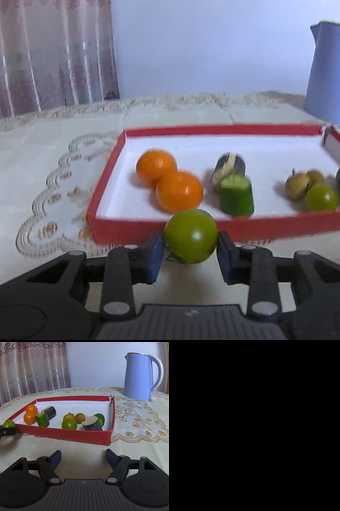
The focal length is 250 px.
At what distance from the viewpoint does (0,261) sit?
194mm

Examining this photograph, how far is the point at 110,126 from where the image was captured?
0.474m

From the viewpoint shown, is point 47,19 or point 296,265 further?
point 47,19

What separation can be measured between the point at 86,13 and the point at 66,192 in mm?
1127

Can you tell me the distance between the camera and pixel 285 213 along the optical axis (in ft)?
0.777

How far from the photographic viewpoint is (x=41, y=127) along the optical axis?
0.507 metres

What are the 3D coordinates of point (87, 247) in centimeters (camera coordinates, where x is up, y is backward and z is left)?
(-7.0, -21.3, 7.6)

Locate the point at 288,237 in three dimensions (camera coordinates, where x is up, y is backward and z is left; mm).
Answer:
(-62, -205, -106)

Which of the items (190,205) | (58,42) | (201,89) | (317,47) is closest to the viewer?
(190,205)

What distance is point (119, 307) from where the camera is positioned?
0.062m

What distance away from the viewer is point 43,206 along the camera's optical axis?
268 mm

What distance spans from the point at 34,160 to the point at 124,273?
362 mm

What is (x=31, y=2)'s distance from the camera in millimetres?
692

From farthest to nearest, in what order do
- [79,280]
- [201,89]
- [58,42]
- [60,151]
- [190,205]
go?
1. [201,89]
2. [58,42]
3. [60,151]
4. [190,205]
5. [79,280]

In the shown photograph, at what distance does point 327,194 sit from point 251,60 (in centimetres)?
99.8

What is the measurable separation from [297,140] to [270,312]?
0.353 meters

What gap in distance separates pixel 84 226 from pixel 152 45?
1.137 m

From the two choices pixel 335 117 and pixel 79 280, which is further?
pixel 335 117

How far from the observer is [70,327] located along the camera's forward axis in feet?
0.165

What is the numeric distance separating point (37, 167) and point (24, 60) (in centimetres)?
69.8

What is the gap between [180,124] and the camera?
46.4 cm

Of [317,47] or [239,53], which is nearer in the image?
[317,47]

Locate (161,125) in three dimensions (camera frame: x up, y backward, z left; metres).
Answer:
(0.083, -0.463, 0.015)
